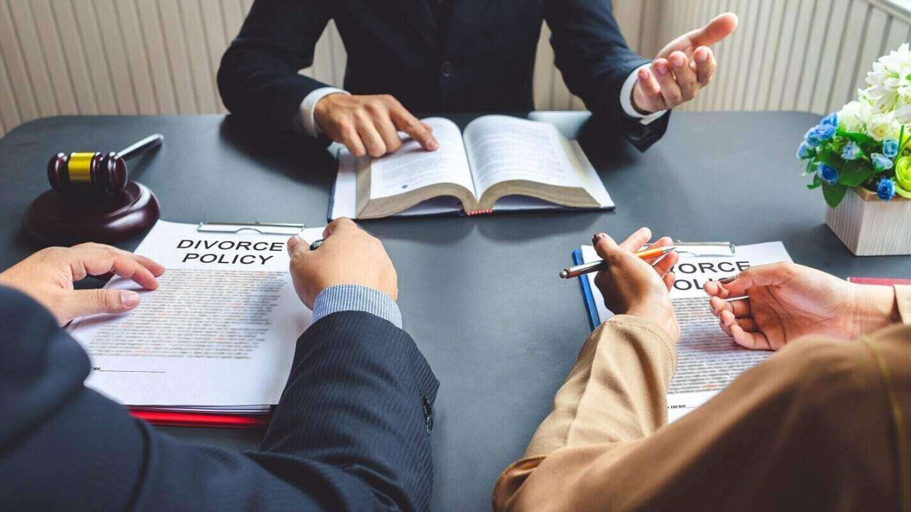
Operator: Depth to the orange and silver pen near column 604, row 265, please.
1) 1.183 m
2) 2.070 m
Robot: 1
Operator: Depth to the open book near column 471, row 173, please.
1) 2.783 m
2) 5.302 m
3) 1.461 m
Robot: 3
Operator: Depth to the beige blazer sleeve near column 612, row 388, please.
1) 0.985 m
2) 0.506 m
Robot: 1
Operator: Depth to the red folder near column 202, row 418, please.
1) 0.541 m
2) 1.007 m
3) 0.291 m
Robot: 2
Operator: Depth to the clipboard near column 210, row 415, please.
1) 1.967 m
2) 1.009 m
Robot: 2
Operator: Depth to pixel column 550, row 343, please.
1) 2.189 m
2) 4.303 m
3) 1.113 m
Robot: 3
